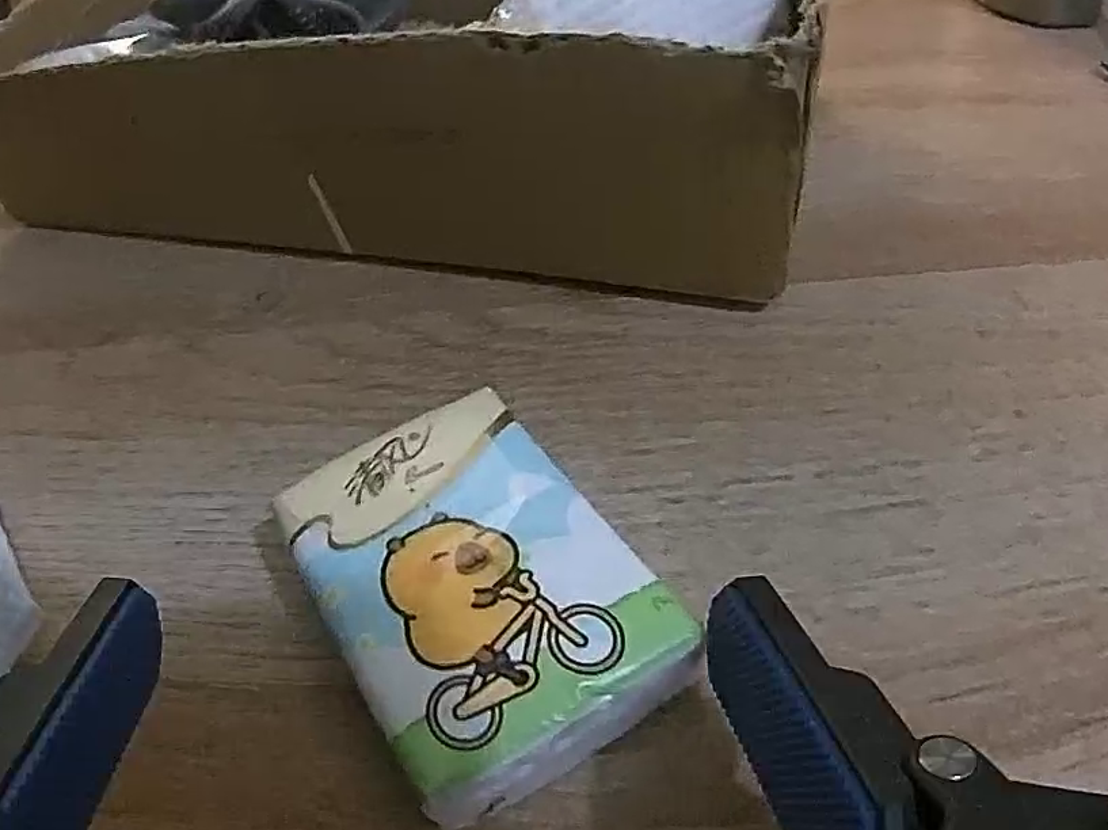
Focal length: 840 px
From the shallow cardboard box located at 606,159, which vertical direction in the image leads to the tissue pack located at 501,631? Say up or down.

Down.

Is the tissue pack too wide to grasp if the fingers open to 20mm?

Yes.

